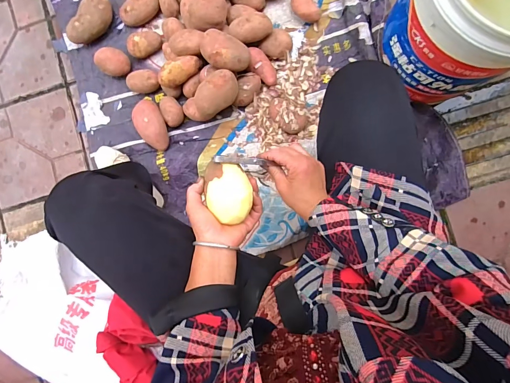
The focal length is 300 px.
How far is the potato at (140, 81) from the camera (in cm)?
83.7
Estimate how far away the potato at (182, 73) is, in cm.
78.6
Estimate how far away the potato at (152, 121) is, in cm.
82.5
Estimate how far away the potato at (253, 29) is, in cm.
77.2
